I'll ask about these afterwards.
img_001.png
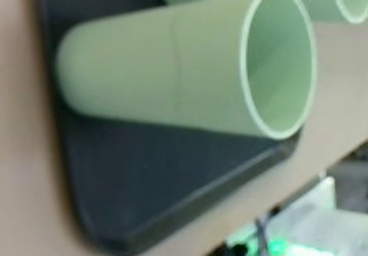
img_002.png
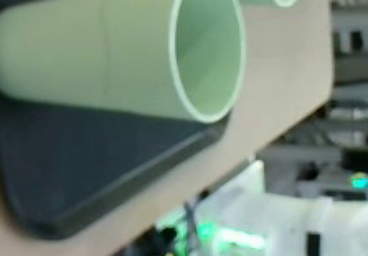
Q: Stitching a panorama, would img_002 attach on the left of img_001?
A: no
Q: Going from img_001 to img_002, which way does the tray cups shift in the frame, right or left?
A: left
